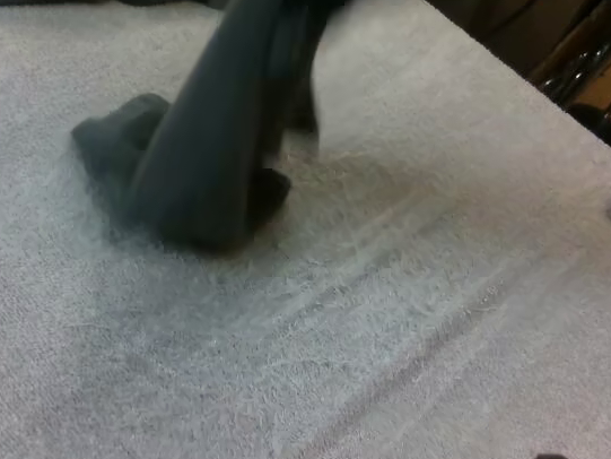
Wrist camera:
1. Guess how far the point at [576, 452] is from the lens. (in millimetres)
Depth: 399 millimetres.
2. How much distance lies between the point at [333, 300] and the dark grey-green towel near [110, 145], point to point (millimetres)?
Best guess: 155 millimetres.
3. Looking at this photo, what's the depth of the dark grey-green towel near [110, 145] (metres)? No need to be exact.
Around 0.39 metres.
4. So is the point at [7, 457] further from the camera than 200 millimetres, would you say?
yes
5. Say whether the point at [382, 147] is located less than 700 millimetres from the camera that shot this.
yes
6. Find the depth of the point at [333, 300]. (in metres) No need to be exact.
About 0.41 metres.
